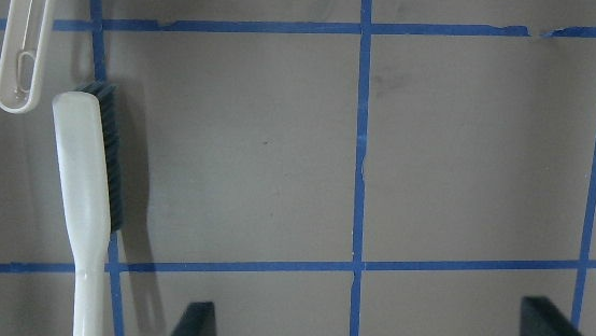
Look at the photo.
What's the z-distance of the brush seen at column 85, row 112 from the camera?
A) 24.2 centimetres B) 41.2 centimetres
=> B
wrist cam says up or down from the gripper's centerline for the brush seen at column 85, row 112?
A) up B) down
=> A
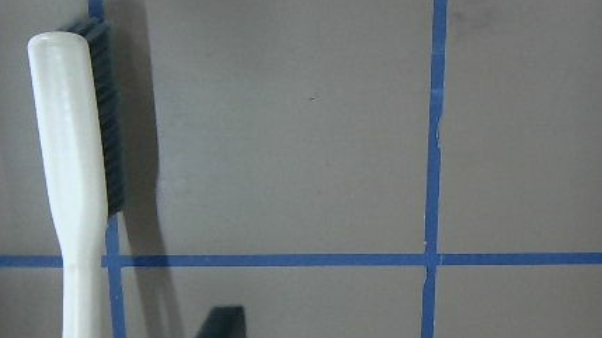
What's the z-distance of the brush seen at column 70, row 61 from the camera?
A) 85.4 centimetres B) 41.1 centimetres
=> B
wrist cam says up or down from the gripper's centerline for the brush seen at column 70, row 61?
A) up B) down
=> A
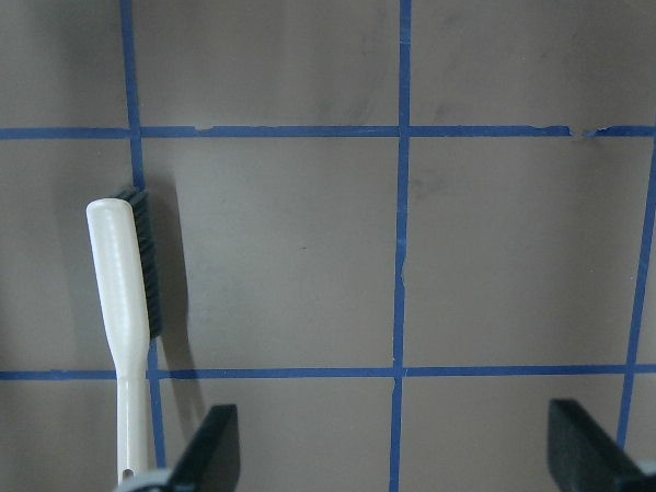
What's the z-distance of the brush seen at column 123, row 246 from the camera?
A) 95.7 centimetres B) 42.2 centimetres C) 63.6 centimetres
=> B
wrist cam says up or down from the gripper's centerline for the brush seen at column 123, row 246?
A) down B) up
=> B
